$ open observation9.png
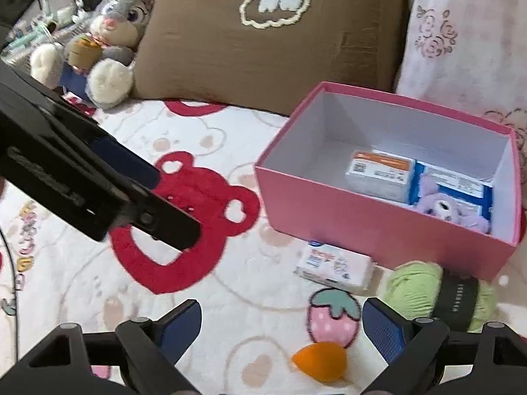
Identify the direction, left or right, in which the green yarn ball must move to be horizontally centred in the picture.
Left
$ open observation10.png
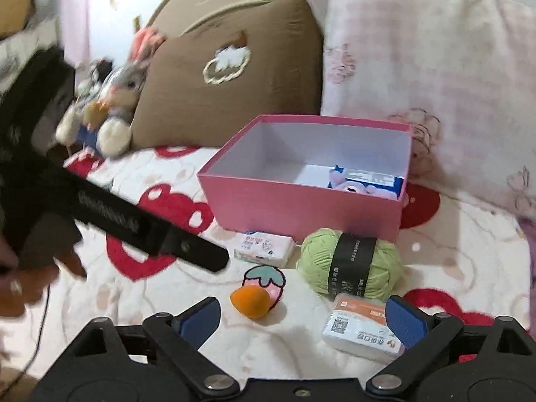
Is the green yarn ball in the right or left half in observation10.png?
Right
